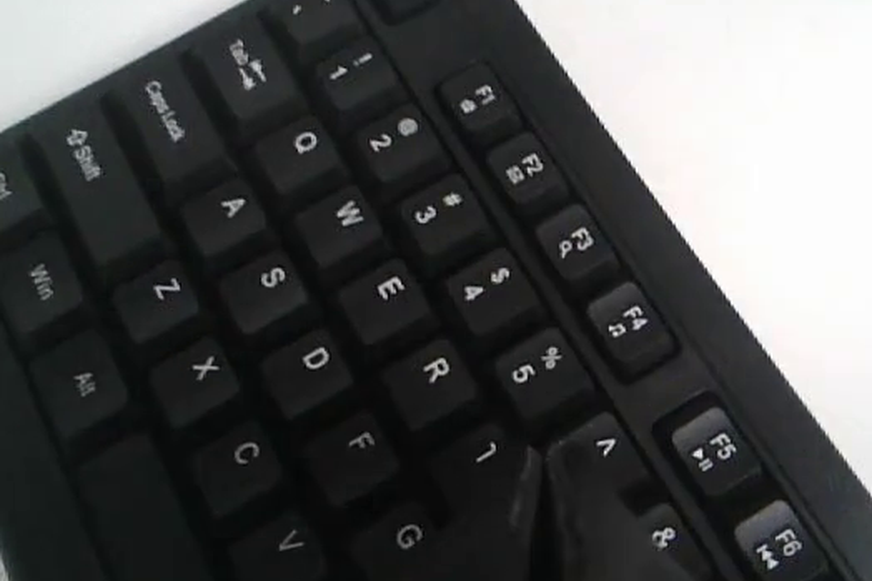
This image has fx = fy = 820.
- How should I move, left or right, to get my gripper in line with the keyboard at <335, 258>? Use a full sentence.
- Compared with the jaws, the keyboard at <335, 258> is off to the left.
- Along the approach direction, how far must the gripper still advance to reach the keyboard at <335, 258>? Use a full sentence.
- The forward distance from the fingertips along the tool axis to the keyboard at <335, 258> is 5.5 centimetres.
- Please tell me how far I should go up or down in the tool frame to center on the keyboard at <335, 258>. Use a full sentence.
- The gripper's vertical error to the keyboard at <335, 258>, expressed in its own frame, is 2.8 centimetres up.
